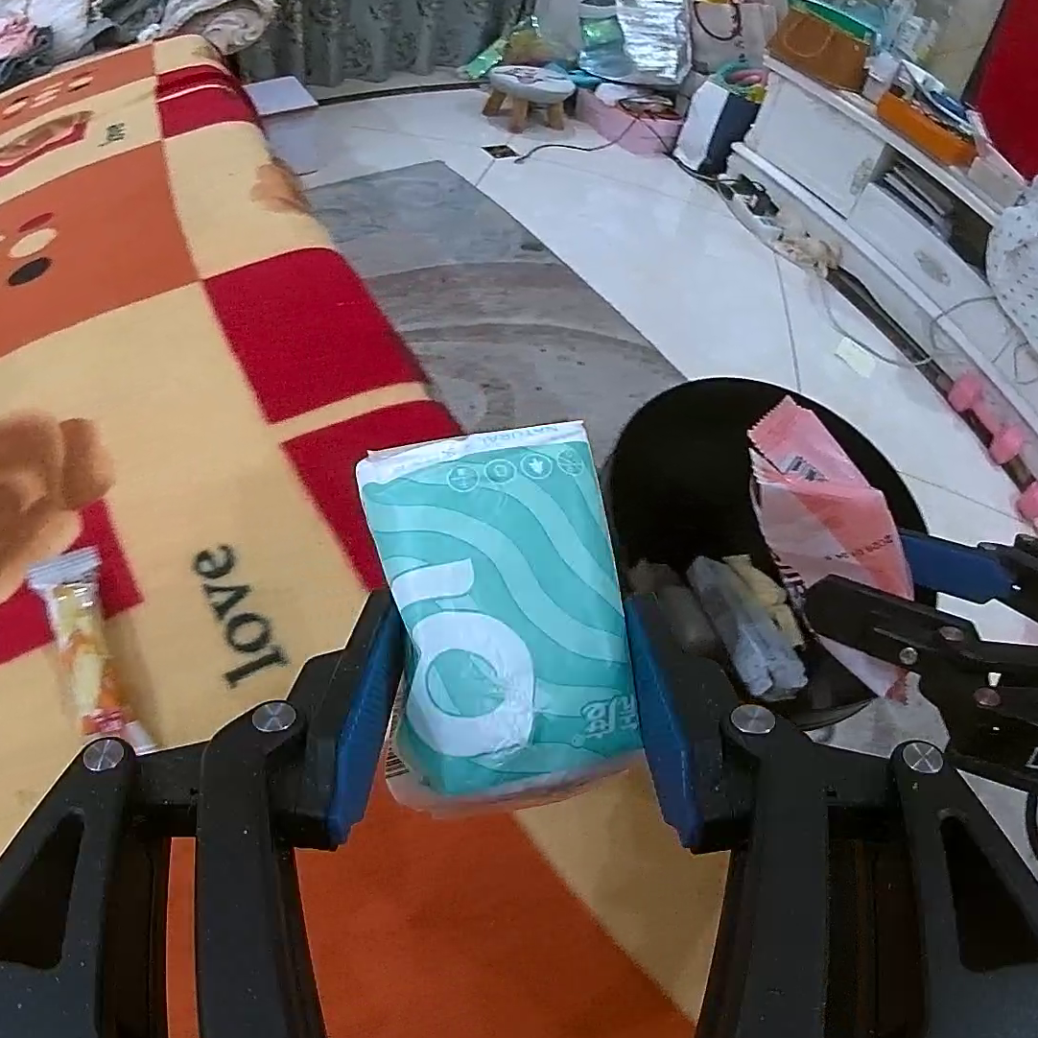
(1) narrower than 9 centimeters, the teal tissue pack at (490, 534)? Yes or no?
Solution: yes
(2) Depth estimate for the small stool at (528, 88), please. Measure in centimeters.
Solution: 153.0 centimeters, roughly.
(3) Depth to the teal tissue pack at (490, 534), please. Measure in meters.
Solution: It's 0.113 meters away.
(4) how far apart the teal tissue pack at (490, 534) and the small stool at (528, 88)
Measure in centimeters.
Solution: Roughly 183.1 centimeters in a straight line.
